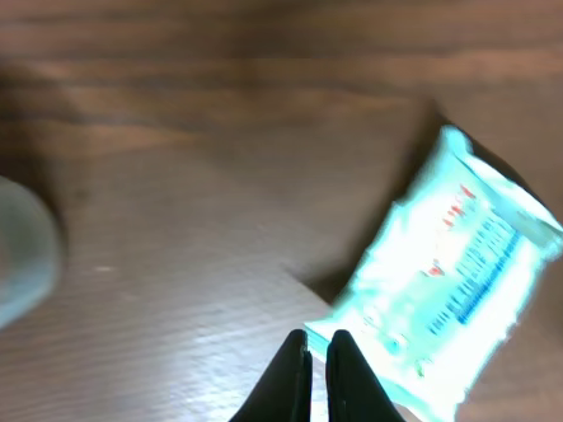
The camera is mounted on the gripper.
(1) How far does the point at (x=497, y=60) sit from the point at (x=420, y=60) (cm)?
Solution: 4.2 cm
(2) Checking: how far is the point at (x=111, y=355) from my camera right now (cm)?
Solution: 20.3 cm
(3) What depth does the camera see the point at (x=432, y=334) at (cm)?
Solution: 18.4 cm
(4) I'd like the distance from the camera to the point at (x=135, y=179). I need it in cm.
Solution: 19.7 cm
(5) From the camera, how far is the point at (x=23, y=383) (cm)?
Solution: 20.2 cm
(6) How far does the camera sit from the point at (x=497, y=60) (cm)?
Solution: 20.2 cm
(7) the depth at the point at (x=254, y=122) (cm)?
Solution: 19.7 cm
